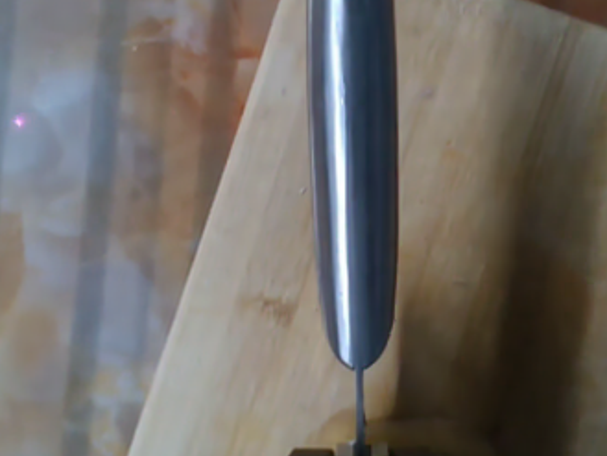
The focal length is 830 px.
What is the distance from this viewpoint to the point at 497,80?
289 millimetres

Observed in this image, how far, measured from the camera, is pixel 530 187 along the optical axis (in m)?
0.29

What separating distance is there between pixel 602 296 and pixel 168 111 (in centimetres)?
17.1

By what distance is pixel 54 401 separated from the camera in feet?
1.04

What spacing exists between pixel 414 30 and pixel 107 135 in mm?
118

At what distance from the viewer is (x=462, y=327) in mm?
294

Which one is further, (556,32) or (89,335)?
(89,335)

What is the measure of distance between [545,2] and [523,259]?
0.10m

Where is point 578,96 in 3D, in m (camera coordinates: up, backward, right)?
(0.046, -0.288, 0.097)

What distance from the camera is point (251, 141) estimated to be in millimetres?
293

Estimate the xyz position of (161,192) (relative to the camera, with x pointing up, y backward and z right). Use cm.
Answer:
(1.3, -31.3, -5.2)

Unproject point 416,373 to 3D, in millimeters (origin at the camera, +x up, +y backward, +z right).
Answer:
(-52, -296, 40)

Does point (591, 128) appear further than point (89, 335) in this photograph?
No

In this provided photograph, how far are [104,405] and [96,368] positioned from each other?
14 millimetres

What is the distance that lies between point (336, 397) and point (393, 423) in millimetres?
23

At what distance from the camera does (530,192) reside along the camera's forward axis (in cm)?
29.1

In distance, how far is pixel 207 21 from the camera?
31.0 cm

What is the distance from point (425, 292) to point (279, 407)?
6.6cm

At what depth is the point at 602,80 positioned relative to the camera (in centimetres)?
28.8

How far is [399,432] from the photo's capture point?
296 mm

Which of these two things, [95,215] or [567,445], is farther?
[95,215]
